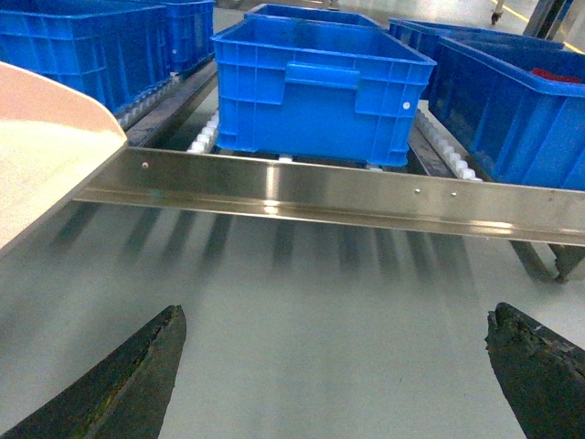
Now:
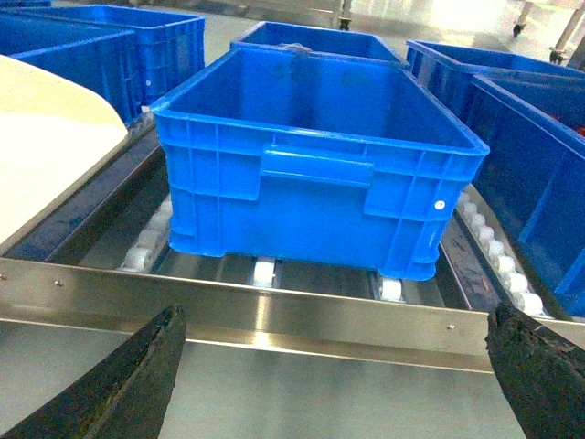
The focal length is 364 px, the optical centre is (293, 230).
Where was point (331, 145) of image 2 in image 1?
[331, 60]
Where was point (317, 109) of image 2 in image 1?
hidden
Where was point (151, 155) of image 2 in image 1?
[189, 97]
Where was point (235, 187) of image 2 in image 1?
[266, 95]
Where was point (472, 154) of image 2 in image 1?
[424, 63]
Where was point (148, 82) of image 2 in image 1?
[174, 51]
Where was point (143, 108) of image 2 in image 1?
[171, 73]
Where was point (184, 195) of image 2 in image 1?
[230, 103]
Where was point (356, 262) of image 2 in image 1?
[350, 154]
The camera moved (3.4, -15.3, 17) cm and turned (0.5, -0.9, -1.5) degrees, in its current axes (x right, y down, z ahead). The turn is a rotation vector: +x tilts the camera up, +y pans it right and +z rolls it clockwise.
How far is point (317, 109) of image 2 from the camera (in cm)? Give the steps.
In image 1: hidden, so can't triangulate
Depth ≈ 74.7 cm
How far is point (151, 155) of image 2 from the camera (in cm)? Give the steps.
In image 1: (189, 97)
Lens distortion: small
With the camera's turn undone = (189, 97) rotated by (-0.5, 0.9, 1.5) degrees = (199, 99)
Parallax in y = 99 - 155 = -56 px
Pixels from centre = 99 - 230 = -131 px
Depth = (focal length * move down - pixels from centre * move ahead) / parallax = (364 * (-15.3) - (-131) * 17) / (-56) = (-5569.2 - (-2227)) / (-56) = -3342.2 / (-56) = 59.7 cm
